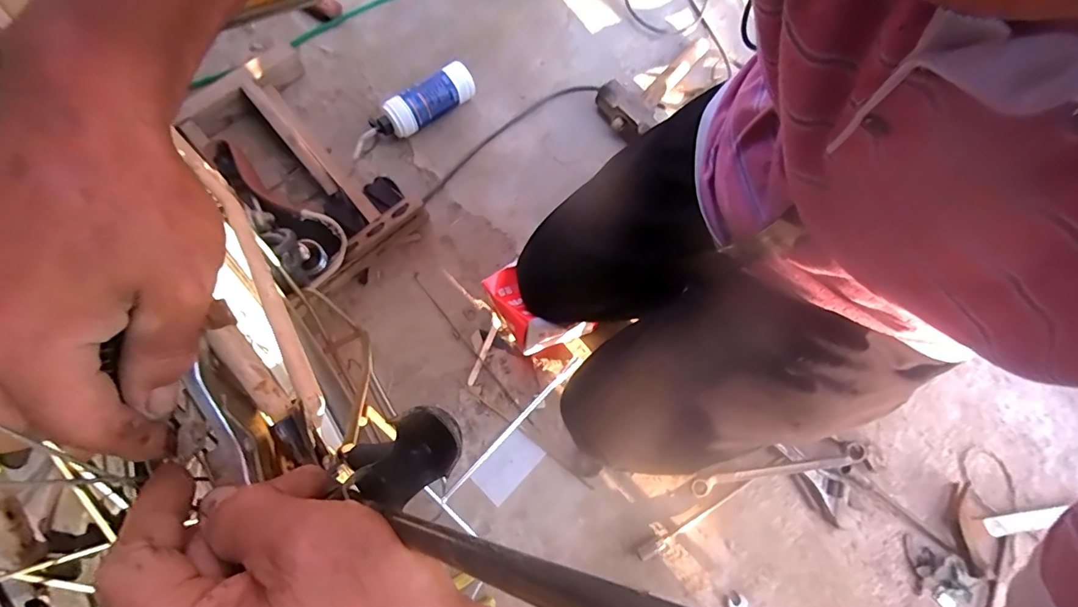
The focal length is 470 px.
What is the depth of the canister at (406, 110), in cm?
78.7
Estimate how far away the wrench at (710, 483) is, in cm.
70.6
